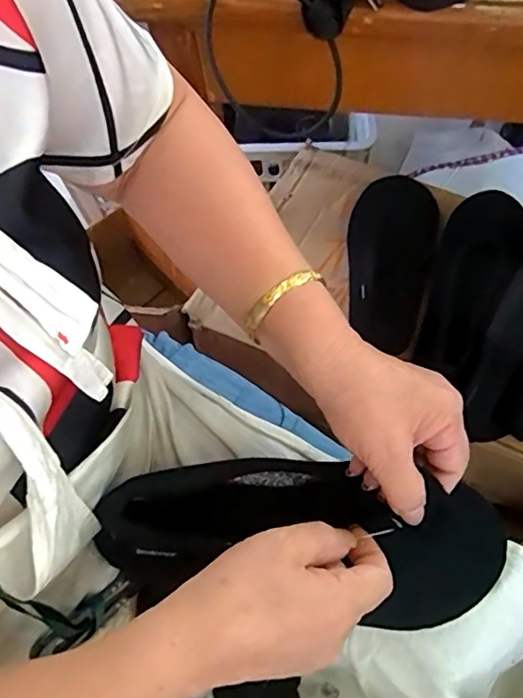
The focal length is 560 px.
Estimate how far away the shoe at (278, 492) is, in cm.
35.5
